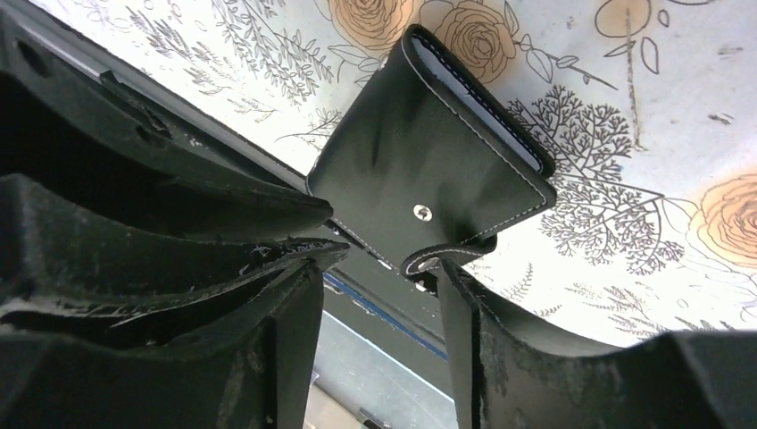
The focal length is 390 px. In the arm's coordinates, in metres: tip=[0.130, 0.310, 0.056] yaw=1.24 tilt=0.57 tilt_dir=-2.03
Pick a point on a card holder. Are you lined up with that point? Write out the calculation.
Card holder: pixel (432, 170)
Spot straight below the gripper: (422, 213)
Error right in the picture ≈ 0.003 m
Error up in the picture ≈ 0.025 m
Picture right, in the arm's axes = (cos(yaw), sin(yaw)) = (cos(1.24), sin(1.24)) = (0.325, 0.946)
Picture up, in the arm's axes = (-sin(yaw), cos(yaw)) = (-0.946, 0.325)
Move = error right · picture right + error up · picture up = 0.003 · (0.325, 0.946) + 0.025 · (-0.946, 0.325) = (-0.023, 0.011) m
Target = tip + move = (0.130, 0.310) + (-0.023, 0.011) = (0.107, 0.321) m
Length of the move = √((-0.023)² + 0.011²) = 0.025 m
Lined up (within 0.02 m)? 0.025 ≥ 0.02, so no
